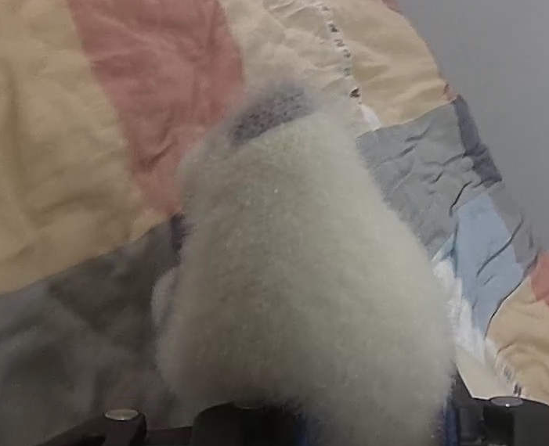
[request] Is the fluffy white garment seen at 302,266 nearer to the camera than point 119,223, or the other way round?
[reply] Between point 119,223 and the fluffy white garment seen at 302,266, the one closer to the camera is the fluffy white garment seen at 302,266.
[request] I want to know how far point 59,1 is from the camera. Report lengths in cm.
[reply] From where the picture was taken, point 59,1 is about 37.1 centimetres away.
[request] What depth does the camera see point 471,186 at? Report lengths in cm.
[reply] The estimated depth of point 471,186 from the camera is 84.1 centimetres.
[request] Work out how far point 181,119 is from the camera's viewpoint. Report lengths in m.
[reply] Point 181,119 sits 0.446 metres from the camera.
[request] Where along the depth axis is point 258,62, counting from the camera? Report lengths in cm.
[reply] Looking through the camera, point 258,62 is about 54.1 centimetres away.
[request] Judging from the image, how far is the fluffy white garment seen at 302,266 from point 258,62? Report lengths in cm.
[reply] The fluffy white garment seen at 302,266 and point 258,62 sit about 46.3 centimetres from each other.
